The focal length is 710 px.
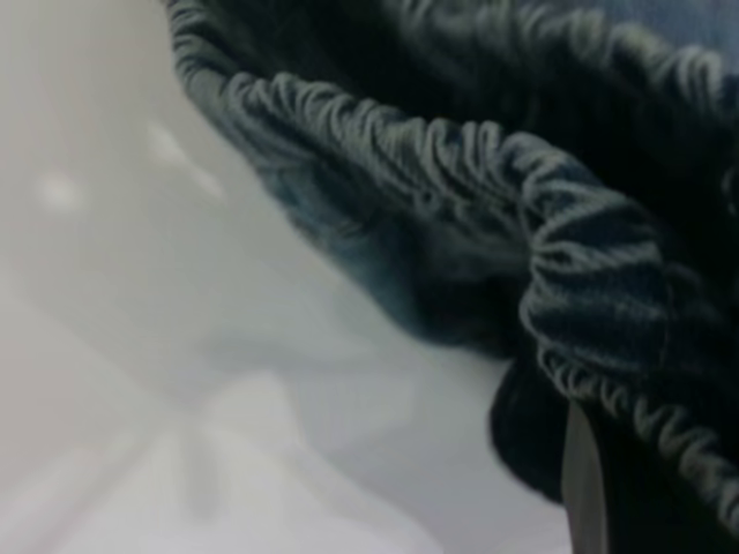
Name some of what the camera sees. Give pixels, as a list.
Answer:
- ruched band (485, 173)

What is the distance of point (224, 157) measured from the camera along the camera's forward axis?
0.634 feet

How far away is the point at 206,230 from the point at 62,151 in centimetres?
4.0

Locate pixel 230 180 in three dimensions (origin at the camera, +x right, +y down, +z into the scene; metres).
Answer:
(-0.040, -0.029, 0.195)

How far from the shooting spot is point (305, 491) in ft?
0.73

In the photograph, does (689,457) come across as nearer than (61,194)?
Yes

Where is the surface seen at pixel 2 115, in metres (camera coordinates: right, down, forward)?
(-0.087, -0.039, 0.166)

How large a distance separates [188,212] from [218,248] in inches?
0.51

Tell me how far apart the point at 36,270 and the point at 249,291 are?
0.181ft

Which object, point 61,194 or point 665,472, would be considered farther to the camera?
point 61,194

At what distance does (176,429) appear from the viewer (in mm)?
199

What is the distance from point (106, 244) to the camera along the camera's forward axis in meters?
0.18

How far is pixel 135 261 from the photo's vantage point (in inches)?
7.32

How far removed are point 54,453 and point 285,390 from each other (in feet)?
0.21

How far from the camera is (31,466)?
0.594 feet

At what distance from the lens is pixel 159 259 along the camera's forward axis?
0.19 metres

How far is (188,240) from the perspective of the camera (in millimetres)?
192
